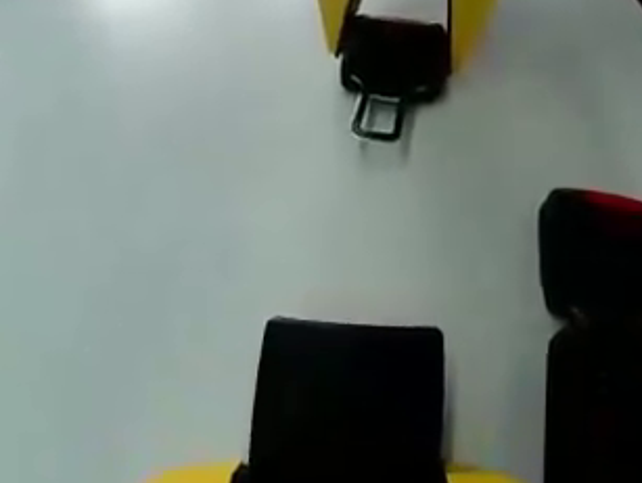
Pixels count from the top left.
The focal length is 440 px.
Q1. If you stretched a string from point (9, 364) straight to point (17, 247), how long would it be?
A1. 58 mm

Q2. If you stretched a string from point (187, 201) straight to point (157, 1), how long would it be?
A2. 214 mm

Q3. If you stretched a string from point (147, 84) straight to point (67, 30), how long would it be?
A3. 148 mm

Q4. Is point (601, 99) out past 300 mm from the camera?
A4. no

Q5. Estimate the camera's range to point (9, 364).
A5. 144 mm

